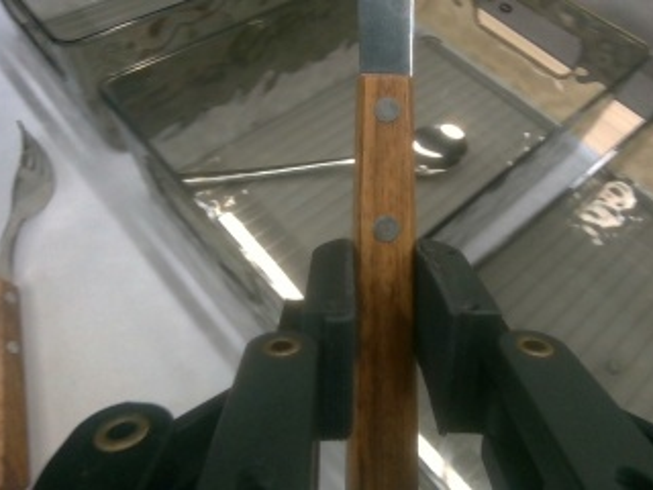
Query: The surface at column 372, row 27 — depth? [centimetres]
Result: Approx. 9.0 cm.
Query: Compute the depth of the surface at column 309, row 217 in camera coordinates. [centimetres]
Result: Approx. 26.2 cm.
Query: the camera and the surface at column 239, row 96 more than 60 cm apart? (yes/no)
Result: No.
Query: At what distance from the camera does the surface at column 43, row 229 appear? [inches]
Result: Approx. 9.8 in.
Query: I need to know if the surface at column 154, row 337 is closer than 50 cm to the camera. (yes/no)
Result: Yes.
